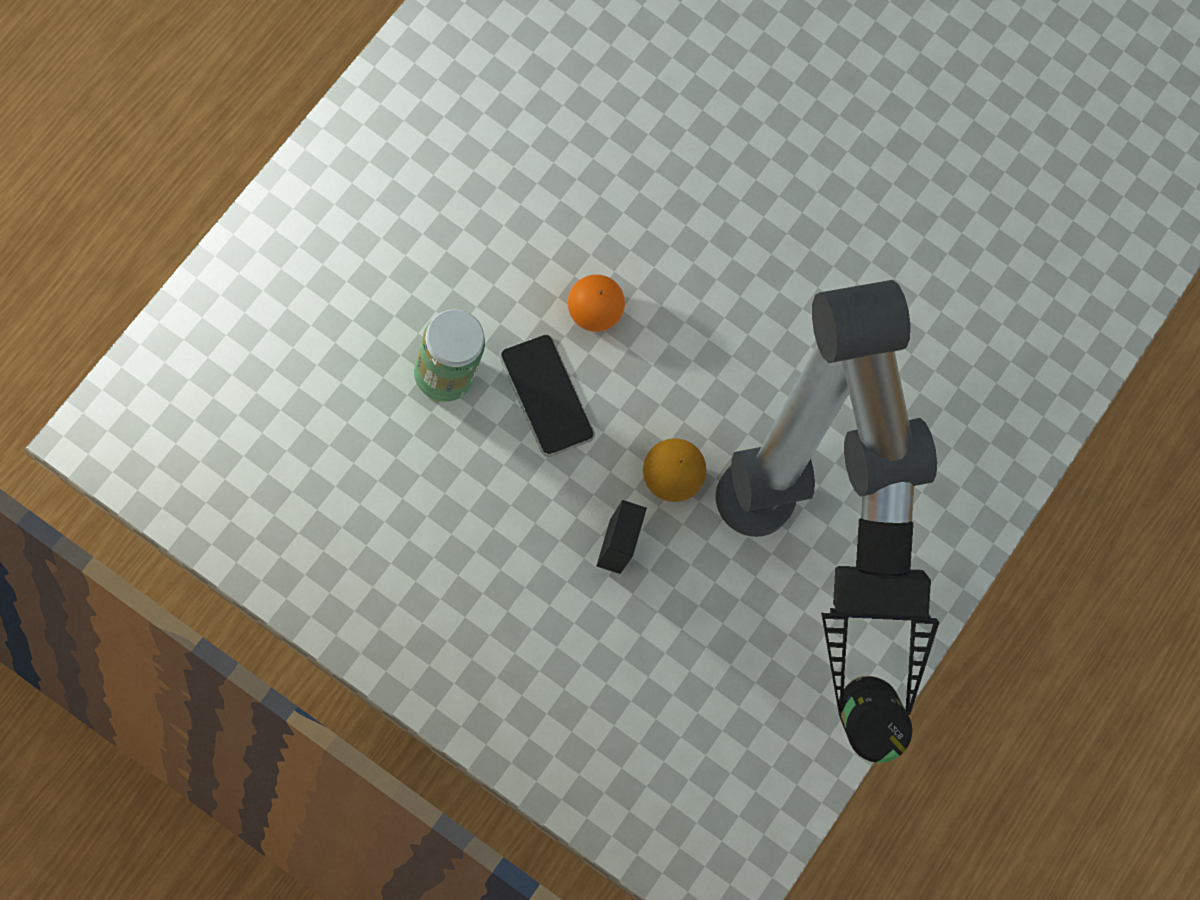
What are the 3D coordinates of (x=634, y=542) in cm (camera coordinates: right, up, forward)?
(4.2, -11.2, 292.8)

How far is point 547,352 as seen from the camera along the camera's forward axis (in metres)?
3.072

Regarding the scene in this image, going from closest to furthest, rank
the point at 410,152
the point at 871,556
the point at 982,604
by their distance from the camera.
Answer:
1. the point at 871,556
2. the point at 410,152
3. the point at 982,604

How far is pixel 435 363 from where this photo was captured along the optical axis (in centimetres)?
291.9

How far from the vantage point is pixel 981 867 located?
3.699m

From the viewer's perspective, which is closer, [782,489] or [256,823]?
[782,489]

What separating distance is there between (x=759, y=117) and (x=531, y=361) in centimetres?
47.5

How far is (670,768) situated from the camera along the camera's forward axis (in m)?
2.950

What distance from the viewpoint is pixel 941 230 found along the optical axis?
3.221 meters

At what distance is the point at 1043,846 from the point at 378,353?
4.553 feet

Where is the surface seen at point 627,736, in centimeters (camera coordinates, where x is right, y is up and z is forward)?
(3.4, -35.0, 295.3)

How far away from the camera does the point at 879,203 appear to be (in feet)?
10.556

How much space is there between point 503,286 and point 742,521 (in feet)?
1.417

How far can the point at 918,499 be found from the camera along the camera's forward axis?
3104mm

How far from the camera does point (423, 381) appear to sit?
9.840ft

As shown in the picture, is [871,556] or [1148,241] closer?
[871,556]

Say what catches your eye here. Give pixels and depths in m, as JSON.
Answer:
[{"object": "jar", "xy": [875, 719], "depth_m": 2.670}]

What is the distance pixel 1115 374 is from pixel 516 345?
80.0 centimetres
